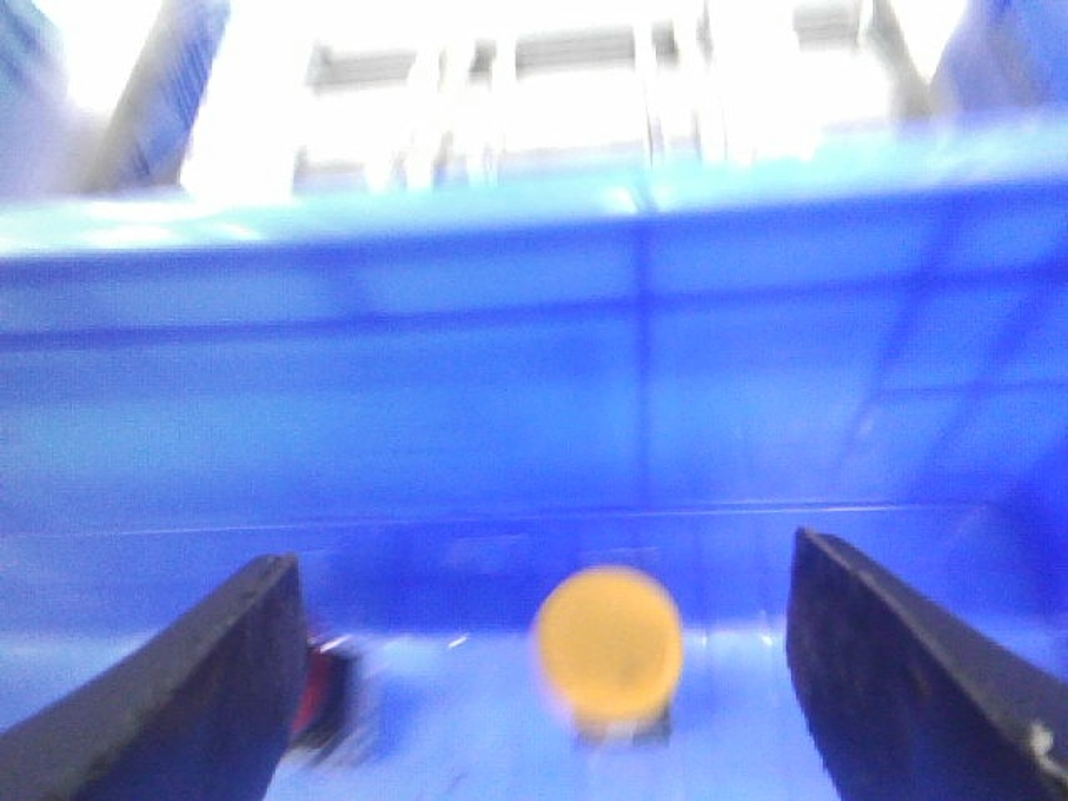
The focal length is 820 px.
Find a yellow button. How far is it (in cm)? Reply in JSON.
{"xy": [606, 629], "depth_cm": 21.4}
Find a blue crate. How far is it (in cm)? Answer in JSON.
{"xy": [458, 396], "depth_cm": 24.1}
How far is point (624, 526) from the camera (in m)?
0.309
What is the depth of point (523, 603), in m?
0.301
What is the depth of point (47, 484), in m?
0.294
